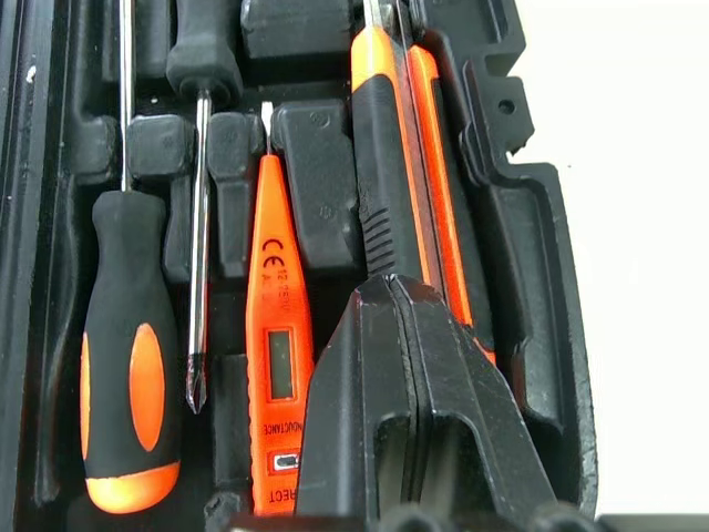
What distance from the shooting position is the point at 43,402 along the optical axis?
107mm

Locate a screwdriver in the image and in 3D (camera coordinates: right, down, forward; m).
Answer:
(130,365), at (-0.056, 0.024, 0.107)

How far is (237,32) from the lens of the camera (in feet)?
0.45

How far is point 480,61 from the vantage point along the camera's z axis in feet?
0.41

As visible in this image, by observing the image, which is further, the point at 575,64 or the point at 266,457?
the point at 575,64

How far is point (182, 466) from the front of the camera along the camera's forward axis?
113 mm

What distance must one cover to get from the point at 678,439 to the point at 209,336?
0.14 meters

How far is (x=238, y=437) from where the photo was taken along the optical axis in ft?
0.37

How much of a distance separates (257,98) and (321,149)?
0.04 m

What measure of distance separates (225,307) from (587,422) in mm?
97

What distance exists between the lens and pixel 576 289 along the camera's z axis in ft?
0.36

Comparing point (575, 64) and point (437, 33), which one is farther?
point (575, 64)

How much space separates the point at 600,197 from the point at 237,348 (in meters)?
0.13

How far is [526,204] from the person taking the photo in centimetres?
12.0

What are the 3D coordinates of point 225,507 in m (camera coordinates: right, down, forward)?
(-0.031, 0.057, 0.103)

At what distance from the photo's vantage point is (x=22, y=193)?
11.6 cm

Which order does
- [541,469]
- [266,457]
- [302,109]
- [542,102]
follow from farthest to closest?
[542,102], [302,109], [266,457], [541,469]

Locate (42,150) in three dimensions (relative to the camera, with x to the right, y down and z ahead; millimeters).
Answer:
(-87, -33, 119)
